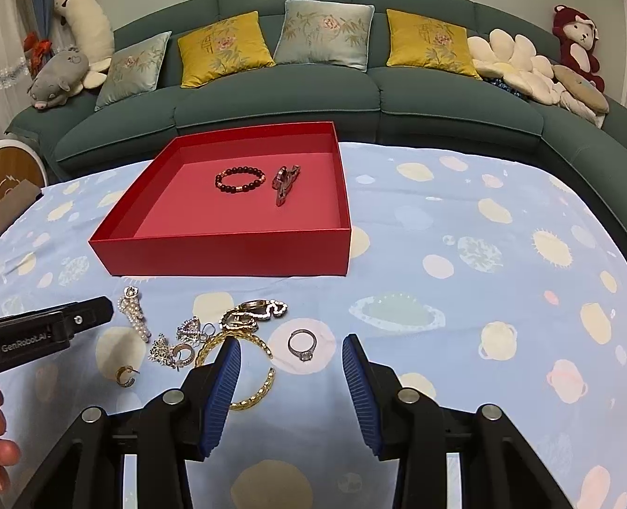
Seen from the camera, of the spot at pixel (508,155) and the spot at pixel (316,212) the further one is the spot at pixel (508,155).
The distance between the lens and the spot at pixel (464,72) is 93.0cm.
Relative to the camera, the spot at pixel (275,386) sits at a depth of 17.3cm.
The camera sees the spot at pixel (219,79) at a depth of 98.6cm.
